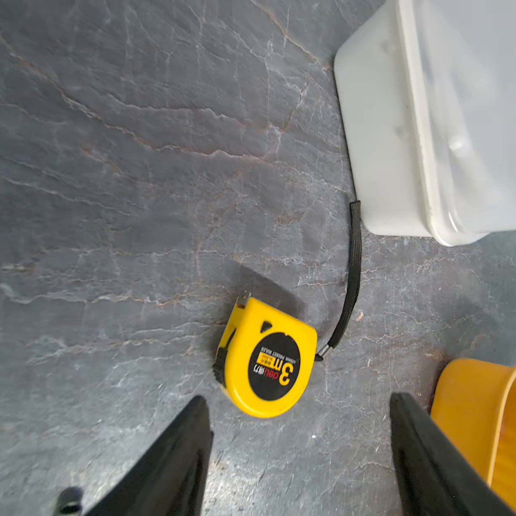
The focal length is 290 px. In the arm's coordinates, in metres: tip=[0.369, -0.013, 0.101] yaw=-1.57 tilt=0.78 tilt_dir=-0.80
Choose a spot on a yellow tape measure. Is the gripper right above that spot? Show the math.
Yellow tape measure: at (265, 355)
Going straight down, the gripper lands at: (222, 358)
Gap right in the picture: about 0.022 m
Gap up in the picture: about -0.001 m
Picture right, in the arm's axes = (cos(yaw), sin(yaw)) = (cos(-1.57), sin(-1.57)) = (0.001, -1.000)
Picture up, in the arm's axes = (-sin(yaw), cos(yaw)) = (1.000, 0.001)
Move = gap right * picture right + gap up * picture up = 0.022 * (0.001, -1.000) + (-0.001) * (1.000, 0.001) = (-0.001, -0.022) m
Goal = tip + move = (0.369, -0.013) + (-0.001, -0.022) = (0.368, -0.035) m
Length of the move = sqrt((-0.001)^2 + (-0.022)^2) = 0.022 m
Lined up (within 0.02 m)? 0.022 >= 0.02, so no
